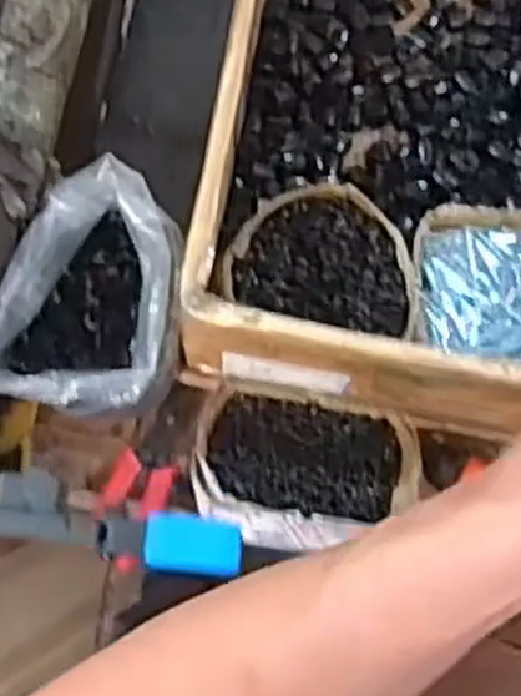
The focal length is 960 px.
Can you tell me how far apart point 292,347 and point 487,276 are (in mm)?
208

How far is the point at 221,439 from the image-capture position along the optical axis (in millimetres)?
808

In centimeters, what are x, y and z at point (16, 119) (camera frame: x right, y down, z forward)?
(-18.4, -17.3, 70.5)

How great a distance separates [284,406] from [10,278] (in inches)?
10.15

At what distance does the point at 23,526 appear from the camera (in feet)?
1.905

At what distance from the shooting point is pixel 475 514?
357 mm

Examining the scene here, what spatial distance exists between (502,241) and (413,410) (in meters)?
0.165

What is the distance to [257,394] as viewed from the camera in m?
0.823

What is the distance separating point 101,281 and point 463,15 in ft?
1.441

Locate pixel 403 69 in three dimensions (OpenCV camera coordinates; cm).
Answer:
(13.6, -26.6, 90.1)

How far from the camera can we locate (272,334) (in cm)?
69.3

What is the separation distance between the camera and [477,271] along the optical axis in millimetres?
810

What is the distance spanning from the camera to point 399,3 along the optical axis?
3.006ft

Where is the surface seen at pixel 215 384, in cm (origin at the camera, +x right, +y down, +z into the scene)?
(-3.9, 3.0, 82.7)

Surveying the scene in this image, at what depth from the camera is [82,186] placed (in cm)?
71.4

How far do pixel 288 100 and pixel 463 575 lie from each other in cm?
60.9

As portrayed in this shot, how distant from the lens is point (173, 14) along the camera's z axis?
3.239 feet
